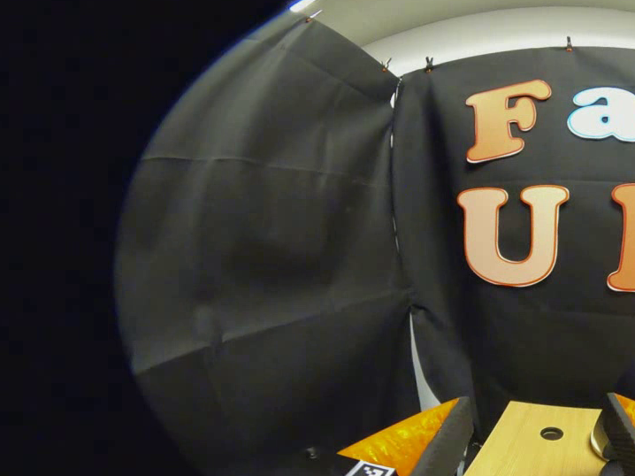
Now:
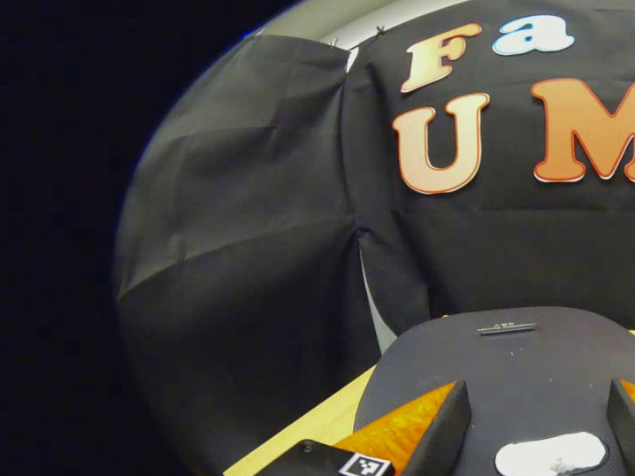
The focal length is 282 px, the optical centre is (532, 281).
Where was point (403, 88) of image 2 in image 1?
[470, 156]
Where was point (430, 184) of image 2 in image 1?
[500, 276]
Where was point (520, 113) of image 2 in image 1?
[595, 213]
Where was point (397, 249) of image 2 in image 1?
[447, 329]
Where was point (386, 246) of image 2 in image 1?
[435, 324]
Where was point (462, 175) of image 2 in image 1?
[535, 273]
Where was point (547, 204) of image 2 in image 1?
[613, 310]
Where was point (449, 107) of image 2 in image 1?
[525, 195]
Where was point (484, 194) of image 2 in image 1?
[553, 292]
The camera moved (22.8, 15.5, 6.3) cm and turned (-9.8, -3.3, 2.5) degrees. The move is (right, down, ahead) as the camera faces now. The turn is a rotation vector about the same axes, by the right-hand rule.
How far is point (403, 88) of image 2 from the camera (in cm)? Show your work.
In image 1: (470, 156)
Lens distortion: too large to triangulate
Estimated depth ≈ 60.8 cm
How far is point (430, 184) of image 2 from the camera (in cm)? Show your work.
In image 1: (500, 276)
Lens distortion: too large to triangulate
Estimated depth ≈ 70.5 cm
